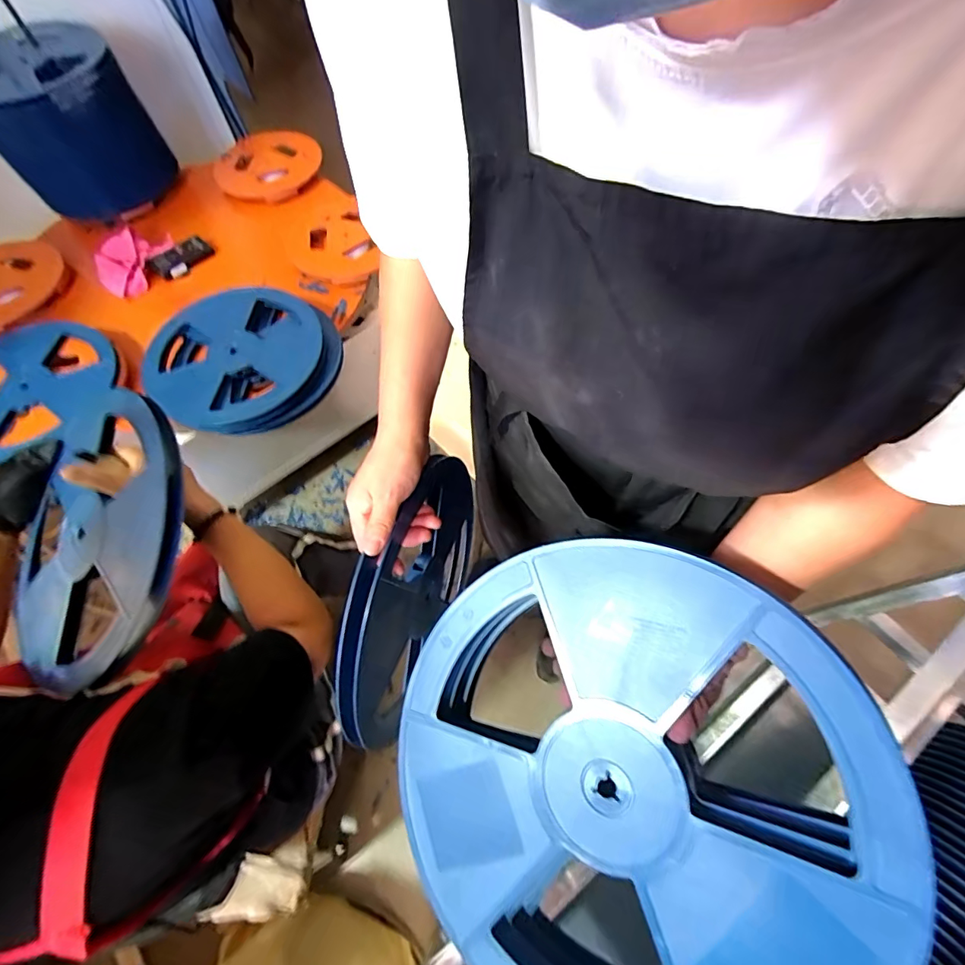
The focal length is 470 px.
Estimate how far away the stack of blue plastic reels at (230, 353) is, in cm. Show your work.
Endpoints: (143, 358), (343, 358)
True size ~ 37.8 cm
Apparent size = 343 - 143 = 200 px
Distance from the camera = focal length * true size / apparent size = 470 * 37.8 / 200 = 88.8 cm
